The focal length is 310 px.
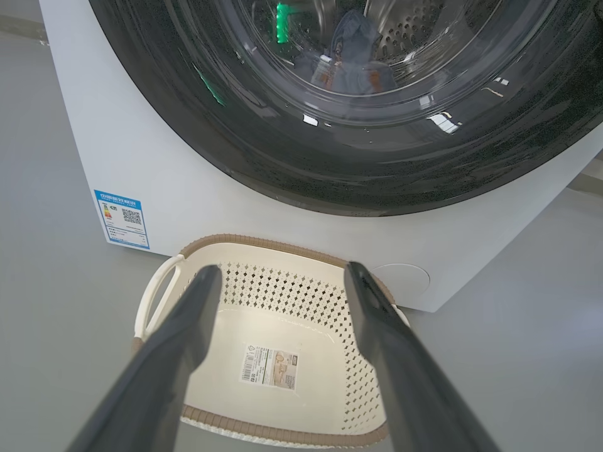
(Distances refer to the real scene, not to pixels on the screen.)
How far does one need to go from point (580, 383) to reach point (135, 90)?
81.1cm

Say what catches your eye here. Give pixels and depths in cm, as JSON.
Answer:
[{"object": "bluish clothes", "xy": [355, 62], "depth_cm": 29.5}, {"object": "blue sticker", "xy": [124, 219], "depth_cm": 42.9}, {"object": "washing machine door", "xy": [329, 169], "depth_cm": 31.7}, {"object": "basket", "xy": [293, 295], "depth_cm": 46.5}]

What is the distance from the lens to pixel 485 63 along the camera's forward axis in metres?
0.272

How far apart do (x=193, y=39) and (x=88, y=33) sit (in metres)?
0.100

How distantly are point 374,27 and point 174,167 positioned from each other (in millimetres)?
259

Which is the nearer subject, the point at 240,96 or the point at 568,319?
the point at 240,96

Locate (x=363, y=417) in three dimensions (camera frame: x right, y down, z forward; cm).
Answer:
(7.1, 22.0, 35.6)

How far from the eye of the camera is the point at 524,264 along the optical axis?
74.2 centimetres

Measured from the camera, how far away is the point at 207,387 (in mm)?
387

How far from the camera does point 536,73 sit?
25.2 centimetres

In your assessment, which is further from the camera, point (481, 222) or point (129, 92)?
point (481, 222)

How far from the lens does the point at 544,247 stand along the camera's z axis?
0.824 meters

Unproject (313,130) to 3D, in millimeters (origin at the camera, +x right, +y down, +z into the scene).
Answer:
(12, -96, 305)

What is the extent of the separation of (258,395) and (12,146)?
0.653m

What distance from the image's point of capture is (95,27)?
0.249m

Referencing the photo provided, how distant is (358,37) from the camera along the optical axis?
0.283m

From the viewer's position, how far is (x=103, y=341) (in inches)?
15.61
